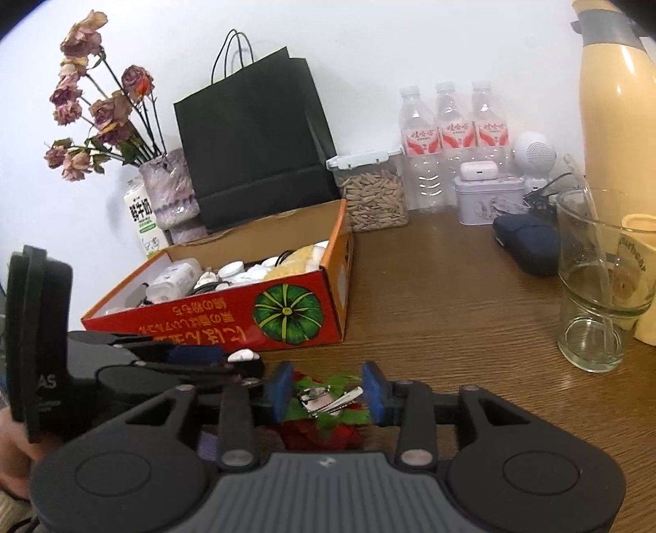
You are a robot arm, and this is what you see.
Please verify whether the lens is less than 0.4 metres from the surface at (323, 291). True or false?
True.
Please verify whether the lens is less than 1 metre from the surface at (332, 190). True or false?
True.
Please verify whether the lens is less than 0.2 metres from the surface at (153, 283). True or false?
False.
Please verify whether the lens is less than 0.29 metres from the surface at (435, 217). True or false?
False.
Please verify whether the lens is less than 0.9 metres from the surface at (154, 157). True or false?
True.
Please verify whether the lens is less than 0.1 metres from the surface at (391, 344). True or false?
False.
